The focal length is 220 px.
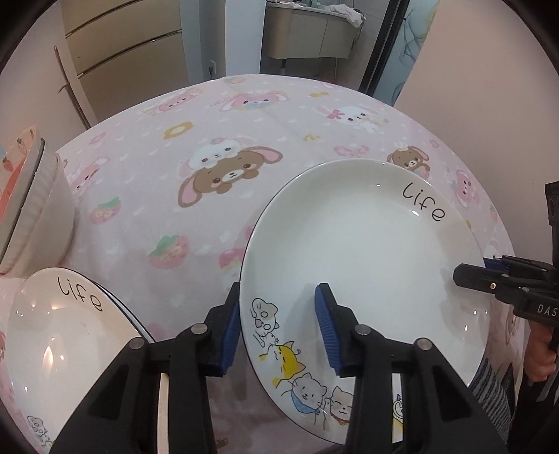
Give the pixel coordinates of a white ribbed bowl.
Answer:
(38,209)

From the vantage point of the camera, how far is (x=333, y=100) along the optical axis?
0.259m

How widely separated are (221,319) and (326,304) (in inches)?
1.97

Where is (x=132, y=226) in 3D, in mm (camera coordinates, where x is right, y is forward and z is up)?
(-118, 144, 5)

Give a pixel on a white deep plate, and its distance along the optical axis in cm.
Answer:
(366, 244), 15.2 cm

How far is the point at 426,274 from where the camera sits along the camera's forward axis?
14.5 centimetres

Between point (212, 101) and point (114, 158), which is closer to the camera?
point (114, 158)

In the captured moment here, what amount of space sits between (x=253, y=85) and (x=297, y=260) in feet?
0.879

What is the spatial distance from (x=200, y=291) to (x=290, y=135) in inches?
6.75

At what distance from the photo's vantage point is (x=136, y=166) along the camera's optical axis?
0.565ft

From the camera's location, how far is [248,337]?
0.092m

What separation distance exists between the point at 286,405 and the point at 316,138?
8.95 inches

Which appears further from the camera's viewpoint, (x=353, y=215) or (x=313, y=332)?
(x=353, y=215)

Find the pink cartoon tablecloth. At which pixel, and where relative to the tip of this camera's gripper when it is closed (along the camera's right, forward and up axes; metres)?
(210, 223), offset (-0.050, 0.022, 0.042)

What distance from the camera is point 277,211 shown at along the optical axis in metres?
0.126

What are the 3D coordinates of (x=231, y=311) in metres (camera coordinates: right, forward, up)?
(-0.022, 0.093, -0.036)

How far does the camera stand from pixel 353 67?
4.714ft

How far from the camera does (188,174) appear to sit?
0.172m

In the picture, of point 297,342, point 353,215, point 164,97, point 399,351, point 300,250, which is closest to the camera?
point 399,351

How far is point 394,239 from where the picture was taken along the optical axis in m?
0.156
